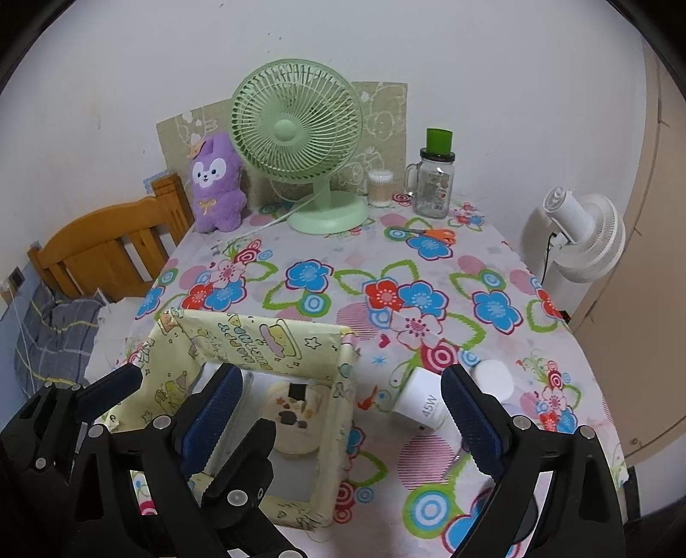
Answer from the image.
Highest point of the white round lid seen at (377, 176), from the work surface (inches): 2.9
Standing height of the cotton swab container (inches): 2.9
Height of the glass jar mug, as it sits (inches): 5.2
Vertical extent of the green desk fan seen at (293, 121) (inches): 11.9
